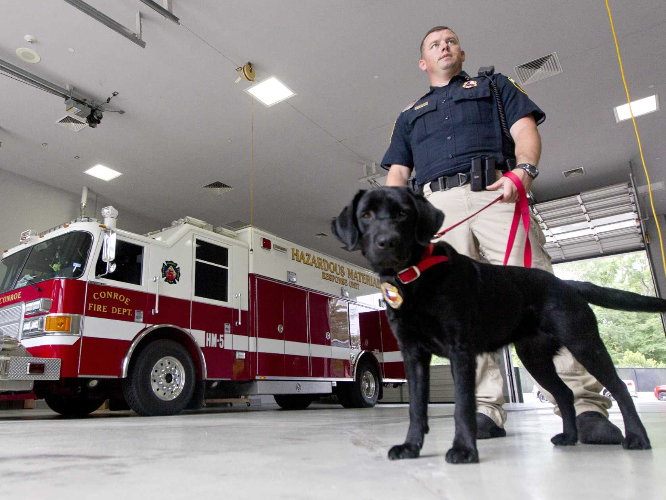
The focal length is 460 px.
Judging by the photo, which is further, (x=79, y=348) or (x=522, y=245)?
(x=79, y=348)

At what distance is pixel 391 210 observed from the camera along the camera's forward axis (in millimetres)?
1576

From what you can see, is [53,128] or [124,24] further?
[53,128]

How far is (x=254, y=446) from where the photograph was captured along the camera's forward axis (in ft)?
5.99

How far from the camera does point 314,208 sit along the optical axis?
12.5 meters

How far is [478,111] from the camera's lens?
8.61 feet

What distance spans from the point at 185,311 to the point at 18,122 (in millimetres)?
5286

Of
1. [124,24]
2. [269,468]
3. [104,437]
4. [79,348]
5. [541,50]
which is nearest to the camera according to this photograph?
[269,468]

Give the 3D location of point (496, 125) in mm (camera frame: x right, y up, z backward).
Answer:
(889, 682, -2604)

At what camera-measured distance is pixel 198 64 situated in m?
6.88

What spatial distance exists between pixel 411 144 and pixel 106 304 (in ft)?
12.4

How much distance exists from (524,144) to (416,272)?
134 centimetres

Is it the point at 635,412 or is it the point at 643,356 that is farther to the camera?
the point at 643,356

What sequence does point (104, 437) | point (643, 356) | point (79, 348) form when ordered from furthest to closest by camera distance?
point (643, 356) > point (79, 348) > point (104, 437)

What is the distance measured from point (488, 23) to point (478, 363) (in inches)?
228

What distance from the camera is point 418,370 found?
5.17 ft

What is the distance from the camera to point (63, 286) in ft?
15.2

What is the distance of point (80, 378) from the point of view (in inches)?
188

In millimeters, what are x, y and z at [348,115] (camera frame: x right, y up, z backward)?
(262, 2436, -8468)

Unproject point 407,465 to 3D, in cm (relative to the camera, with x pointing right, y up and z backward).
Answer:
(20, -60, -129)

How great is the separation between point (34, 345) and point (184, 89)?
4627mm

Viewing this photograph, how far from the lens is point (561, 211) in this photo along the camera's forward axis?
12.7 metres

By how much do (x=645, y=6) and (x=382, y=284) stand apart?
7.07 metres
